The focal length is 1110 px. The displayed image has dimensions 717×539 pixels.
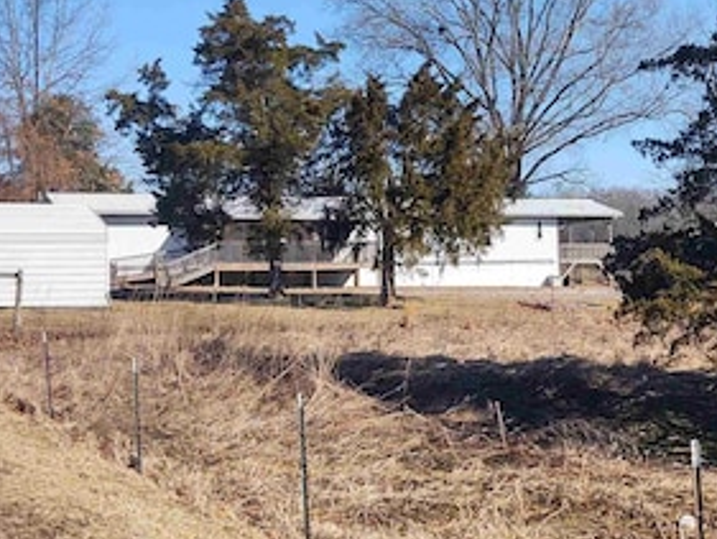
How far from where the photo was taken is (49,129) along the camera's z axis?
6058 cm

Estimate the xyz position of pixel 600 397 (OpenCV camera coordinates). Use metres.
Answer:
(3.62, 1.91, 16.16)

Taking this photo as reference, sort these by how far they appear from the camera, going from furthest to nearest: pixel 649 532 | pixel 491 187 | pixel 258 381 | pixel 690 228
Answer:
1. pixel 491 187
2. pixel 258 381
3. pixel 690 228
4. pixel 649 532

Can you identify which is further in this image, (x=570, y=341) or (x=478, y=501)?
(x=570, y=341)

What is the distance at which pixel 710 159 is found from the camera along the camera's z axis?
1350cm

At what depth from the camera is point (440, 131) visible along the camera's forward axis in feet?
111

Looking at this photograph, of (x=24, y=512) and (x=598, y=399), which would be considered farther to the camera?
(x=598, y=399)

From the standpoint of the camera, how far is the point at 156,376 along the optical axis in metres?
18.3

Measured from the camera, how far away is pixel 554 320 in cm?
2788

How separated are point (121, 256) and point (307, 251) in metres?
8.74

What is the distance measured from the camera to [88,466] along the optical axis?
11295 mm

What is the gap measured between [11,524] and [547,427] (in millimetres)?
7543

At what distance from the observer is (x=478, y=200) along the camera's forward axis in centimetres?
3327

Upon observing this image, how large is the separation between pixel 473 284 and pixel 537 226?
4632 millimetres

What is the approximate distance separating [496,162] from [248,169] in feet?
26.6

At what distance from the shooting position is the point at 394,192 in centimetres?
3339

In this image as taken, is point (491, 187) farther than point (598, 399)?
Yes

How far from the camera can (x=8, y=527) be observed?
8113 millimetres

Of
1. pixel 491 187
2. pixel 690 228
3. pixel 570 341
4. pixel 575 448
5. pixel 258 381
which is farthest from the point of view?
pixel 491 187

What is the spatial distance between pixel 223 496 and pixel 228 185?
88.5ft

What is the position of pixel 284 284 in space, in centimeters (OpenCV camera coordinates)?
(-284, 63, 4444)

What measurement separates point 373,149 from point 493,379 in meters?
16.2

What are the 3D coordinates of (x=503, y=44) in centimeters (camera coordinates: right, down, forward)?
(663, -1018, 5017)
